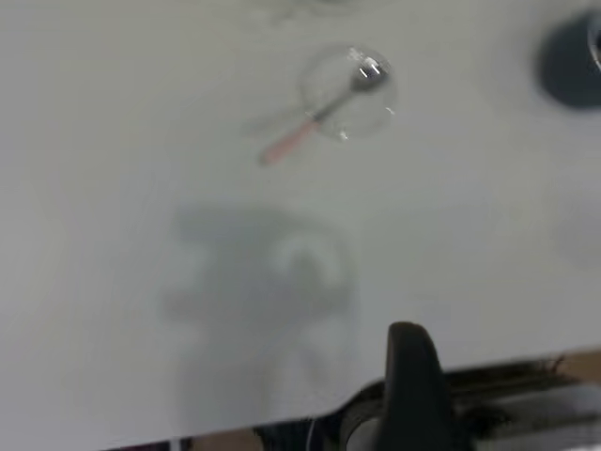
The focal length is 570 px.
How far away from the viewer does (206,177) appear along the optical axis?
532 mm

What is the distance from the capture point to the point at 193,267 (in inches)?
20.91

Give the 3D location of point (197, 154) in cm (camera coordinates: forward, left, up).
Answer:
(53.1, 10.1, 7.2)

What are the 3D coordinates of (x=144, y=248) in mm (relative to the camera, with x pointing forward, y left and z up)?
(528, 149, -15)

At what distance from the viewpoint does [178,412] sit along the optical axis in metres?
0.531

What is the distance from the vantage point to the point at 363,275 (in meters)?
0.540

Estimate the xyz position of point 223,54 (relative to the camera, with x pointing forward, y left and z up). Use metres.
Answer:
(0.532, 0.077, 0.164)

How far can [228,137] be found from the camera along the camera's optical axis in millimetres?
533

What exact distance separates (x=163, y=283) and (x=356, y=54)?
277 mm

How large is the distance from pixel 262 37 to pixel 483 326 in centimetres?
34.1

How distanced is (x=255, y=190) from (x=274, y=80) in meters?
0.103

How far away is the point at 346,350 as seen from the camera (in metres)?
0.540

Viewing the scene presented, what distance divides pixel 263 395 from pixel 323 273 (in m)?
0.125

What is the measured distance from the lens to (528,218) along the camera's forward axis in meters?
0.548

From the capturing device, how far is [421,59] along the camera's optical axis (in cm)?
54.1

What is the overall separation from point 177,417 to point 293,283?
162 millimetres

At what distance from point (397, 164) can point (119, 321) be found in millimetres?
295

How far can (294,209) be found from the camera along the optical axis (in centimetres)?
53.7
